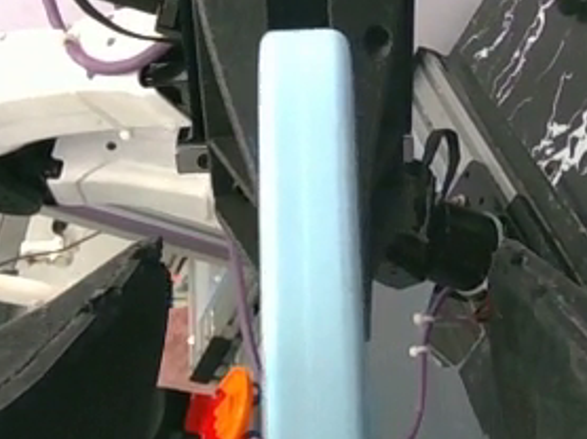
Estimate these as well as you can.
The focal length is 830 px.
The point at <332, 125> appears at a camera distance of 13cm.
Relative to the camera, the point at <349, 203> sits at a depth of 13cm.
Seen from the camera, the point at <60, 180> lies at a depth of 55cm.
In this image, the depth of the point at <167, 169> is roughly 55cm.
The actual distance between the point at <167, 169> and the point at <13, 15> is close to 35cm.
